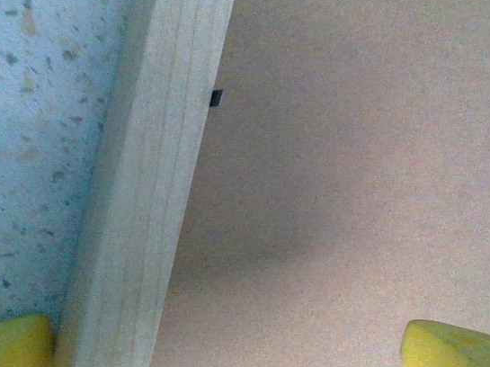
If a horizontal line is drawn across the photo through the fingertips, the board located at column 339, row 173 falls above it.
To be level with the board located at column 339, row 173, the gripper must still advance 7 cm.
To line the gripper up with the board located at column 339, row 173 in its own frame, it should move 4 cm right and 2 cm up.
